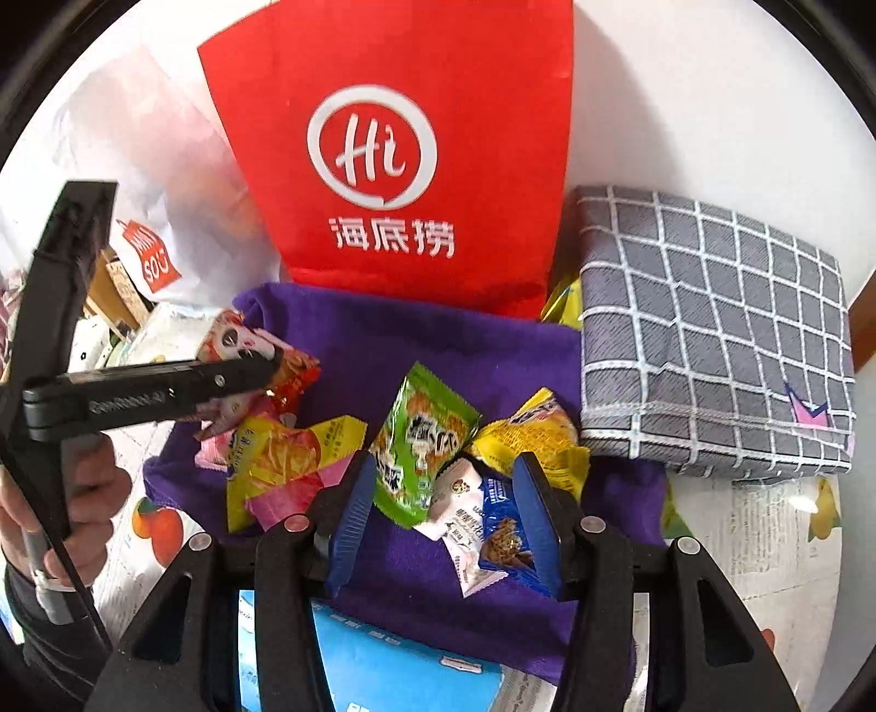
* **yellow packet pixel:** x=531, y=432
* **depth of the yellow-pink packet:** 6.6 in
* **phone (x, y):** No phone in this image
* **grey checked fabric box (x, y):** x=712, y=334
